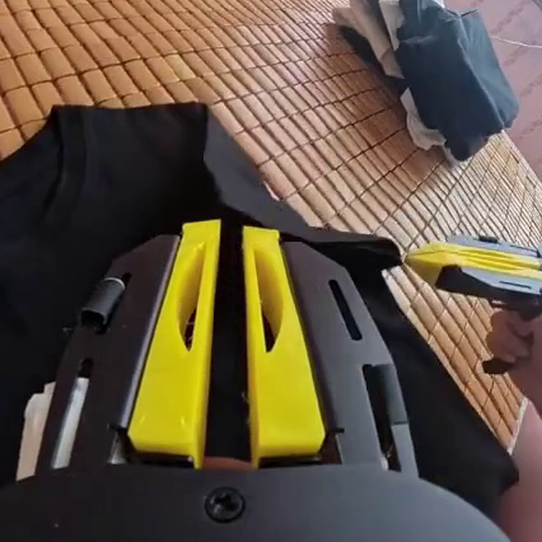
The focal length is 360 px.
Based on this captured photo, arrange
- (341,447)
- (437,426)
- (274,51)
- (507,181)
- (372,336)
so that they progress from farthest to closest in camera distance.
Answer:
(507,181) > (274,51) > (437,426) > (372,336) > (341,447)

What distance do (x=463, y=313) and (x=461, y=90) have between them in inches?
12.26

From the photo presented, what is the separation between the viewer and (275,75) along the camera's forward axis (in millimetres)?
413

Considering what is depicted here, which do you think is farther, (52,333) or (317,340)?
(52,333)

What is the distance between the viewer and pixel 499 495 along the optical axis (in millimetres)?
341

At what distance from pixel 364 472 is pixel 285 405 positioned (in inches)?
0.84

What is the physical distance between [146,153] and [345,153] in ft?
0.804

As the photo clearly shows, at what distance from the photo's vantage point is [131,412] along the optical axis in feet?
0.219

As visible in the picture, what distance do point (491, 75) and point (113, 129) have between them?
1.977 feet

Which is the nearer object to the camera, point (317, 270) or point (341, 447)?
point (341, 447)

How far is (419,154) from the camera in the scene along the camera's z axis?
51.3 centimetres

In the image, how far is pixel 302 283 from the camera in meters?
0.098

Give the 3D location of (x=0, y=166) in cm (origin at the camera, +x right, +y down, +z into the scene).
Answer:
(-19.4, -7.1, 20.4)

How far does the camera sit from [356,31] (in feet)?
1.798

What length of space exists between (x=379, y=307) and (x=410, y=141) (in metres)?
0.319

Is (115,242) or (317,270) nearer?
(317,270)

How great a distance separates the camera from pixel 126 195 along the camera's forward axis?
252 millimetres

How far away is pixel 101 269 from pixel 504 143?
1.022 metres

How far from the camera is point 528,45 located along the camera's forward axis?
3.465ft

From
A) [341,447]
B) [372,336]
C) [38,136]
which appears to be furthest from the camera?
[38,136]

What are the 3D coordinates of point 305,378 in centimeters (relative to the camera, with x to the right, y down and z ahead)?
(0.8, 2.3, 7.6)

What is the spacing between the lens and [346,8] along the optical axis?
21.25 inches

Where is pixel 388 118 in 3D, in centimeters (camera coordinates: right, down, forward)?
(18.7, -23.0, 50.8)
